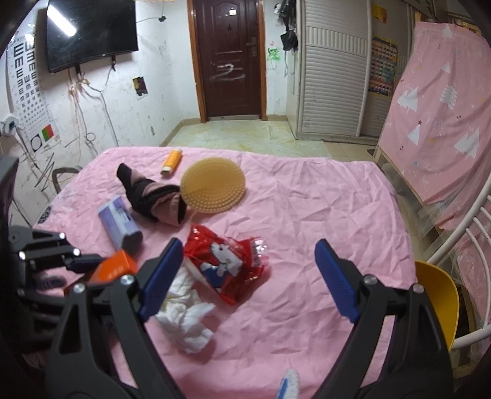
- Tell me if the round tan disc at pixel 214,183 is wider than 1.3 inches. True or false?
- true
